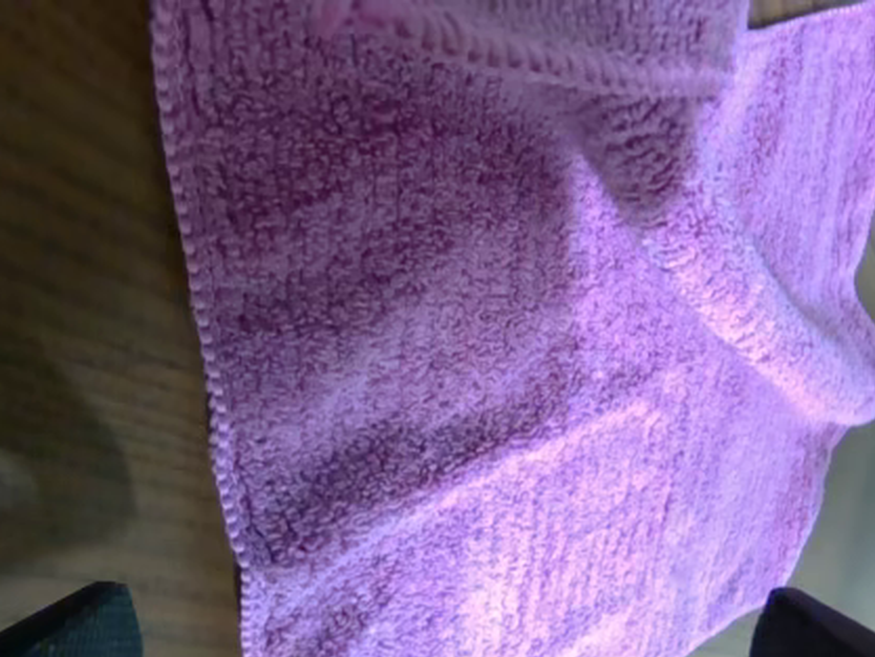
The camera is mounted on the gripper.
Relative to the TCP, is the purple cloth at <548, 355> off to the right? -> yes
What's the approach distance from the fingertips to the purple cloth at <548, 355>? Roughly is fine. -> 8 cm
